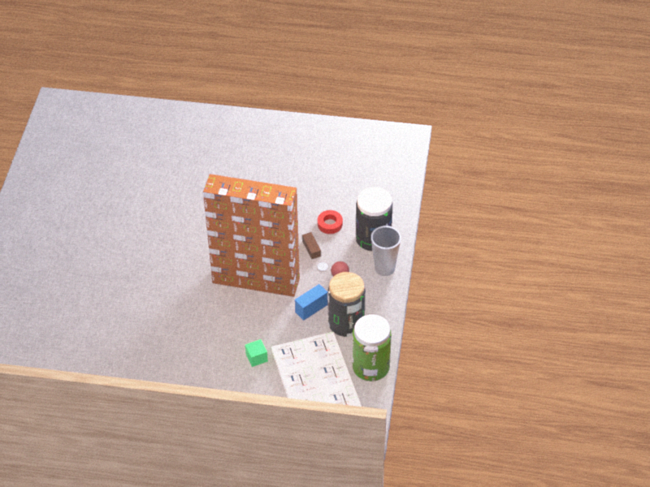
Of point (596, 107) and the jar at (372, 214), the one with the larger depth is point (596, 107).
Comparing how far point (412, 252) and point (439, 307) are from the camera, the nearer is point (412, 252).
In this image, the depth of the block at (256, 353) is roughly ten feet.
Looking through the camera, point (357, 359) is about ten feet away.
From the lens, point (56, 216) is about twelve feet away.
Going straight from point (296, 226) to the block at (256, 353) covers one foot.
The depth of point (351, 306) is ten feet.
